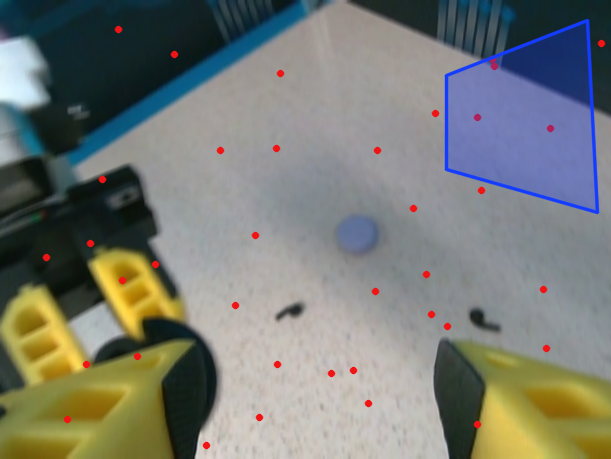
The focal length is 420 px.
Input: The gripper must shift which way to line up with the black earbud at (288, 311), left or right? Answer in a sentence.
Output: In the photo, the black earbud at (288, 311) is found to the left of the gripper.
